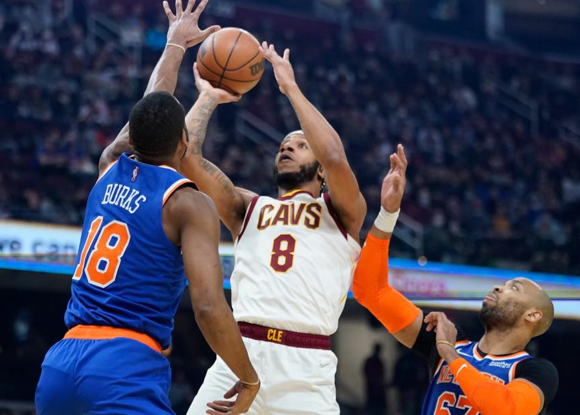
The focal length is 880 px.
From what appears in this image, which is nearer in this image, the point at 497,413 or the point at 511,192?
the point at 497,413

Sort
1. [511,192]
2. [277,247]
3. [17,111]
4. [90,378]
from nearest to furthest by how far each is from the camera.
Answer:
[90,378] < [277,247] < [17,111] < [511,192]

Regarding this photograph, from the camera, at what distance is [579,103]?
23729 millimetres

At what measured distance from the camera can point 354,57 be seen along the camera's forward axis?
22269mm

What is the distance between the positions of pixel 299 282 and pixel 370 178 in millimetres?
11814

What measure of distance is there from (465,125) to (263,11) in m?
6.69

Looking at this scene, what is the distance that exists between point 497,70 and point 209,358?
45.6ft

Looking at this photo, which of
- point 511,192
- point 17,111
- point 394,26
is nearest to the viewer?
point 17,111

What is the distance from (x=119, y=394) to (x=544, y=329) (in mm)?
2513

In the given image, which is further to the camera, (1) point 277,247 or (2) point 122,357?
(1) point 277,247

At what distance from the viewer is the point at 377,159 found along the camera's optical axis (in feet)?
58.3

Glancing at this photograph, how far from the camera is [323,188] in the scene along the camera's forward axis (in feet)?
17.7

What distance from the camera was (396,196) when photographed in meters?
4.76

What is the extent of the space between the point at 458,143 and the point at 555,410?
6.50 meters

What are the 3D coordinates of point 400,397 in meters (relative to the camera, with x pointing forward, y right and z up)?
(14.73, 1.86, -3.19)

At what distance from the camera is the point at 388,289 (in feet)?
16.1

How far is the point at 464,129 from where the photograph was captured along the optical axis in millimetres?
20736

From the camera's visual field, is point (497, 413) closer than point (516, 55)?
Yes

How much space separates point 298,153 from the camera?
16.9 ft

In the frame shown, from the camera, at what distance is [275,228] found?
16.1 feet

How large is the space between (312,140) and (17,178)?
27.9ft

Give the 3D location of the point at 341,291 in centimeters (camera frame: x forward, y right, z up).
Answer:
(488, 29, -47)

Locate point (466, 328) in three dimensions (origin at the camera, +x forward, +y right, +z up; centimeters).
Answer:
(1559, 314, -214)
